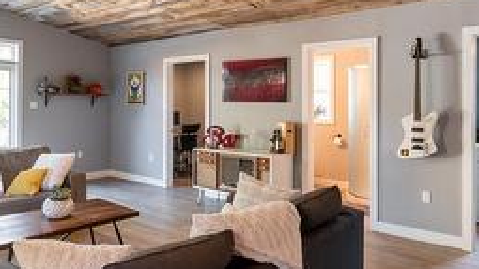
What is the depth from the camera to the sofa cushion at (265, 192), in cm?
262.3
